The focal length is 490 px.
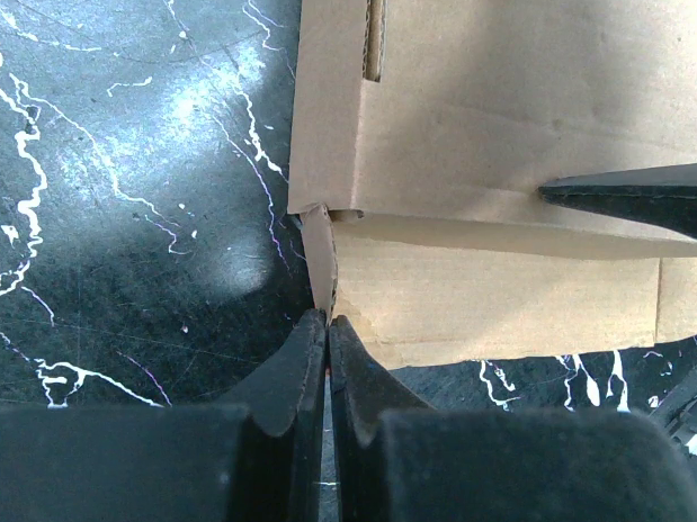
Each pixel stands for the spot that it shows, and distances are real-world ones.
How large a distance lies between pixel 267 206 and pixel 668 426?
23.7cm

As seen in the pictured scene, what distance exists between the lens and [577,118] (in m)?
0.141

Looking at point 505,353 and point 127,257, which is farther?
point 505,353

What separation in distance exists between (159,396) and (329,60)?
0.111 m

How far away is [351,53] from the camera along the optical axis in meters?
0.120

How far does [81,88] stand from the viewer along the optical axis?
0.134 m

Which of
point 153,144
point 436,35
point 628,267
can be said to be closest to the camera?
point 436,35

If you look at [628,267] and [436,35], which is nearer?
[436,35]

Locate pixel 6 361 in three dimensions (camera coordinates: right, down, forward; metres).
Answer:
(-0.095, 0.028, 0.130)

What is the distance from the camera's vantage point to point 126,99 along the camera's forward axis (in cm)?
13.8

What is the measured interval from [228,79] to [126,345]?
0.285ft

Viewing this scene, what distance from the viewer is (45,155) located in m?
0.131

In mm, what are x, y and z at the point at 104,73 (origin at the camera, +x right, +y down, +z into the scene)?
(-69, -53, 136)

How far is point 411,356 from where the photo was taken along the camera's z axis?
0.593 ft

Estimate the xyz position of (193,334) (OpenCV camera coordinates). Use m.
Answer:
(-0.048, 0.023, 0.150)

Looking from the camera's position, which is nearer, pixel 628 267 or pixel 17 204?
pixel 17 204

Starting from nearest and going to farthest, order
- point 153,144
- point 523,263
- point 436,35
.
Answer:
point 436,35 < point 153,144 < point 523,263

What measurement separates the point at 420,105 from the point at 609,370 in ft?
0.561

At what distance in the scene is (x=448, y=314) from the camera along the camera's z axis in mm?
186

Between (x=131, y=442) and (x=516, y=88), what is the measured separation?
13.1 centimetres

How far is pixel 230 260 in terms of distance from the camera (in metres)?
0.153

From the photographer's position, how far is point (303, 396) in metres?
0.083

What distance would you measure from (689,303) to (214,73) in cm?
24.1
